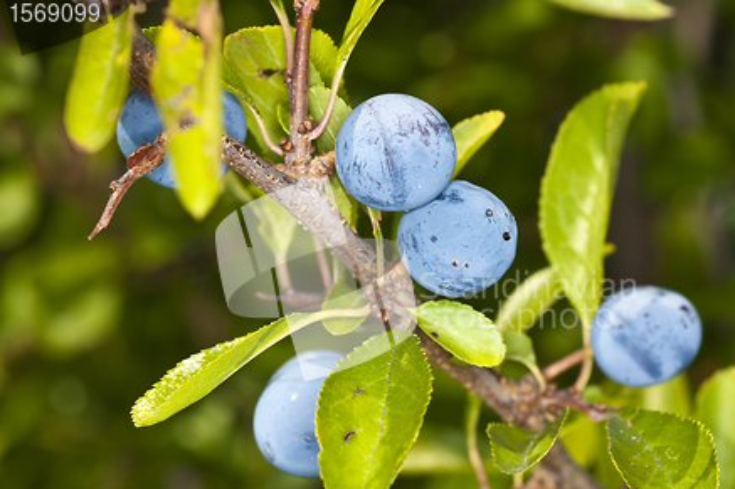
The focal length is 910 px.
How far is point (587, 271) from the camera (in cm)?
11.2
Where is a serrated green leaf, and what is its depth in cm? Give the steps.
Location: (584, 190)
Opposite edges: (582, 321), (602, 88)
Size in the image = √((602 − 582)² + (321 − 88)²) = 234 px
Physical size ≈ 2.9 cm
Depth = focal length × physical size / size in the image = 910 × 2.9 / 234 = 11.3 cm
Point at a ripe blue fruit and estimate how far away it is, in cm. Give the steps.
Location: (152, 126)
Opposite edges: (116, 133), (246, 125)
Size in the image = √((246 − 116)² + (133 − 125)²) = 130 px
Physical size ≈ 1.3 cm
Depth = focal length × physical size / size in the image = 910 × 1.3 / 130 = 9.1 cm
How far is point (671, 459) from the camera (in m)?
0.096
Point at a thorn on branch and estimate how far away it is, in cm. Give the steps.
Location: (130, 177)
Opposite edges: (88, 239), (163, 135)
Size in the image = √((163 − 88)² + (239 − 135)²) = 128 px
Physical size ≈ 1.2 cm
Depth = focal length × physical size / size in the image = 910 × 1.2 / 128 = 8.5 cm
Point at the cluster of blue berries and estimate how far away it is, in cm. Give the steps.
Location: (426, 194)
Opposite edges: (360, 105), (490, 284)
Size in the image = √((490 − 360)² + (284 − 105)²) = 221 px
Physical size ≈ 2.1 cm
Depth = focal length × physical size / size in the image = 910 × 2.1 / 221 = 8.6 cm
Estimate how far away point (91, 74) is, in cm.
7.3
